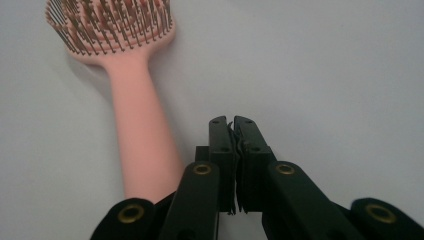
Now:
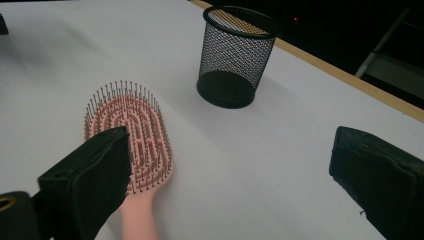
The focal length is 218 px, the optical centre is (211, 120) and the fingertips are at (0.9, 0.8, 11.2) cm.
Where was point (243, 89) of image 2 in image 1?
out of view
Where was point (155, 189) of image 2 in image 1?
[150, 46]
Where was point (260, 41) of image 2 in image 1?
out of view
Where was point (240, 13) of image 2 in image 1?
out of view
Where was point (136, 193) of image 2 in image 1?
[125, 50]
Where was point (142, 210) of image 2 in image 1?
[135, 68]
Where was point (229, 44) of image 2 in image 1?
out of view
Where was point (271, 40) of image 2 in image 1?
out of view
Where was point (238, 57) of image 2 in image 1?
out of view
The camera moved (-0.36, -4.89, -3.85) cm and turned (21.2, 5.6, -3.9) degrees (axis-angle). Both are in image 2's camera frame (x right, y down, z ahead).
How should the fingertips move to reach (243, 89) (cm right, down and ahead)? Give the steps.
Match in image 1: out of view, so can't triangulate
Estimated depth: about 26.7 cm
Right of the camera = (x - centre x) * depth / focal length = (243 - 211) * 26.7 / 218 = 3.9 cm
Down from the camera = (y - centre y) * depth / focal length = (89 - 120) * 26.7 / 218 = -3.8 cm
Offset = (right, down, depth) - fingertips = (3.9, -3.8, 26.7) - (0.9, 0.8, 11.2) = (3.0, -4.6, 15.5) cm
Would closing now pinch that exact spot? no
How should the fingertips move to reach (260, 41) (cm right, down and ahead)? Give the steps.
Match in image 1: out of view, so can't triangulate
Estimated depth: about 22.2 cm
Right of the camera = (x - centre x) * depth / focal length = (260 - 211) * 22.2 / 218 = 5.0 cm
Down from the camera = (y - centre y) * depth / focal length = (41 - 120) * 22.2 / 218 = -8.0 cm
Offset = (right, down, depth) - fingertips = (5.0, -8.0, 22.2) - (0.9, 0.8, 11.2) = (4.1, -8.8, 11.0) cm
Would closing now pinch that exact spot? no
